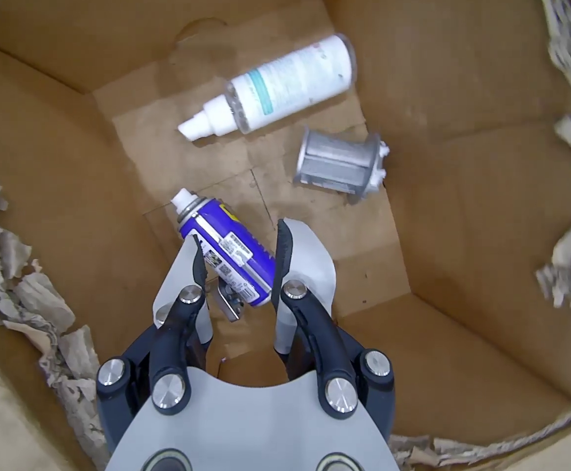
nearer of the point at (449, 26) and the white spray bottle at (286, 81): the point at (449, 26)
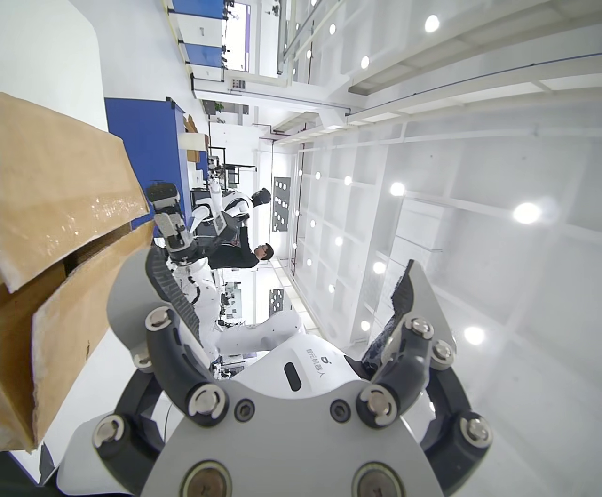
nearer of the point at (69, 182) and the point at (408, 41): the point at (69, 182)
